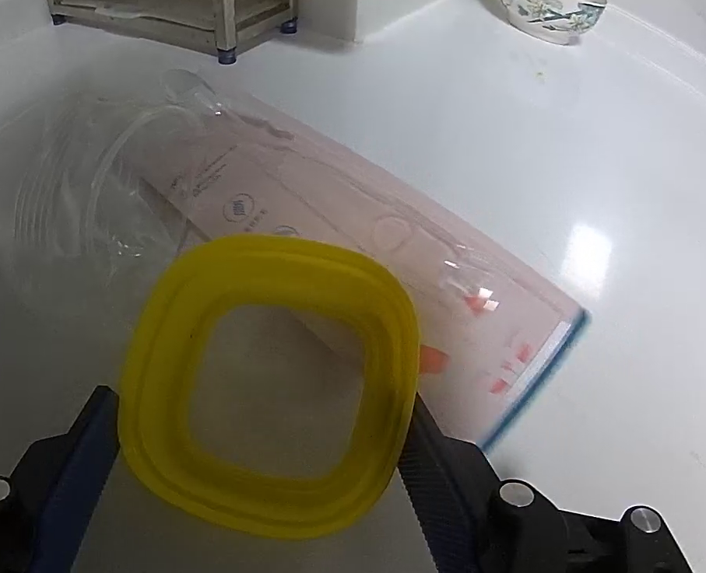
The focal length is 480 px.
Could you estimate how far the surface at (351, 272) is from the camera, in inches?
4.5 inches
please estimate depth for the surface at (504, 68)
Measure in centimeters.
32.2 centimeters
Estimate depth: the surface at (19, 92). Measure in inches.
9.5 inches
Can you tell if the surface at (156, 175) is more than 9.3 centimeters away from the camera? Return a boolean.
True
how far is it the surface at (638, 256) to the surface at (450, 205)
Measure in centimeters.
10.5 centimeters
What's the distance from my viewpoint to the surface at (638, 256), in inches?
8.3 inches
